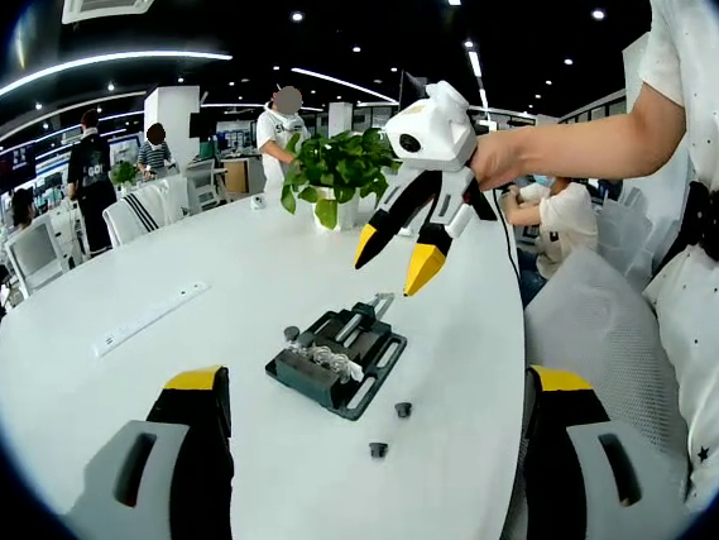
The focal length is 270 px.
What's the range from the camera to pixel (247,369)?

It's 31.2cm away.

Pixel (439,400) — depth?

It's about 27.7cm away.

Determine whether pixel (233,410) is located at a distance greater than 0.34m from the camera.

No

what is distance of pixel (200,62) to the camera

251.7cm, roughly.

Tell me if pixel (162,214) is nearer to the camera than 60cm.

No

